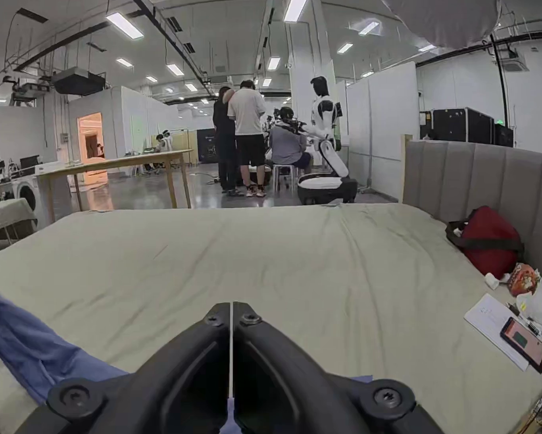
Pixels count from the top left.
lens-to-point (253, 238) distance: 0.76m
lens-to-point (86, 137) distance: 5.62m
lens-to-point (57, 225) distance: 0.87m
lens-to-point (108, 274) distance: 0.50m
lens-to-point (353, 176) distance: 3.83m
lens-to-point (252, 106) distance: 2.71m
